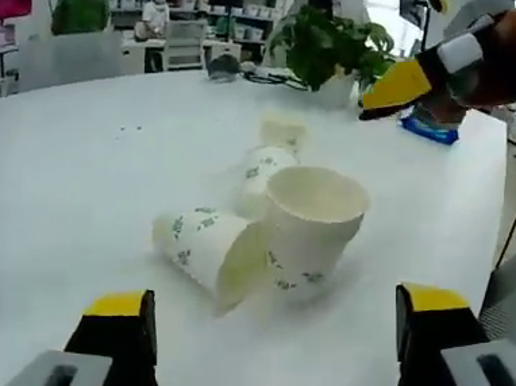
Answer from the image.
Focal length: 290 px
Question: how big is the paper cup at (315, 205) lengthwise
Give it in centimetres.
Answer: Around 10.2 cm, longest side.

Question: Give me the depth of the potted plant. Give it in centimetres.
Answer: About 74.3 cm.

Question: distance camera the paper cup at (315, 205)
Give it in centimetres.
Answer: Maybe 22.1 cm.

